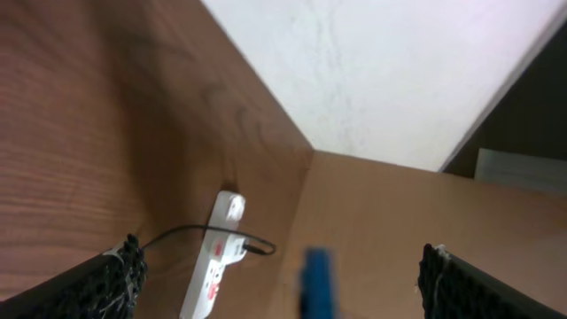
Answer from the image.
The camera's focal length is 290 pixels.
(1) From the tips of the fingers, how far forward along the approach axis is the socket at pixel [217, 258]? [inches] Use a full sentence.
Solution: The fingertips would draw level with the socket at pixel [217, 258] after a forward move of 9.8 inches.
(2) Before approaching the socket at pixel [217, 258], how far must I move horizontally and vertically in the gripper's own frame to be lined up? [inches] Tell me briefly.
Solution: Go 4.0 inches left and 9.7 inches down.
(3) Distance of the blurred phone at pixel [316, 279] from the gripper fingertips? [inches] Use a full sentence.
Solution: The gap from the gripper tips to the blurred phone at pixel [316, 279] is around 0.8 inches.
